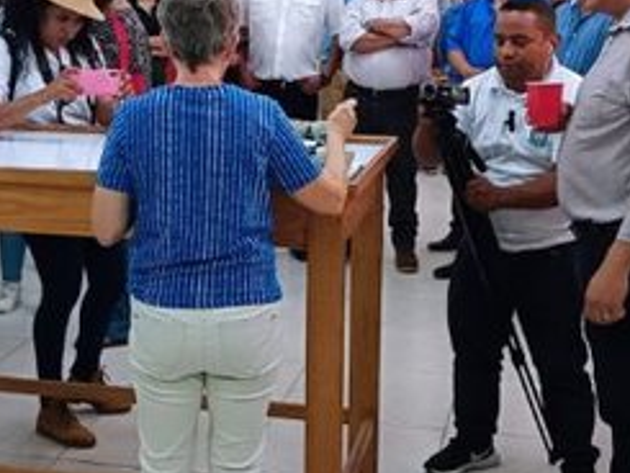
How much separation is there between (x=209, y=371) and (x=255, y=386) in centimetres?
9

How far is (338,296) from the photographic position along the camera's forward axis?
102 inches

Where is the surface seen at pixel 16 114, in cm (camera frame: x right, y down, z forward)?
(-72, -29, 313)

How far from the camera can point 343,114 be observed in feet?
8.49

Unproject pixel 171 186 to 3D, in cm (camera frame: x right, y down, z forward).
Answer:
(-24, -8, 221)

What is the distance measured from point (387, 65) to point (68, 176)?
2884 millimetres

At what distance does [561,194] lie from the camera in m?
2.65

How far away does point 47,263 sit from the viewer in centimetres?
335

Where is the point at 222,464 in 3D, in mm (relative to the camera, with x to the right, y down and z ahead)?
(-166, 400, 2355)

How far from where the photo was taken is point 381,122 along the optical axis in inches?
211

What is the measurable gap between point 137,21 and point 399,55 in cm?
117

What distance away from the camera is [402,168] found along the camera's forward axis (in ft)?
17.4

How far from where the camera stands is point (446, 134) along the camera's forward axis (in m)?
3.09

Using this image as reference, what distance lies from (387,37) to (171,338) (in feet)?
10.4

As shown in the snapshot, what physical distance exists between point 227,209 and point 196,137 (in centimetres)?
13

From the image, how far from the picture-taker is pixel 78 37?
339cm

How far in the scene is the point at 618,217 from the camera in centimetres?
258

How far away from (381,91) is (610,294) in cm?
294
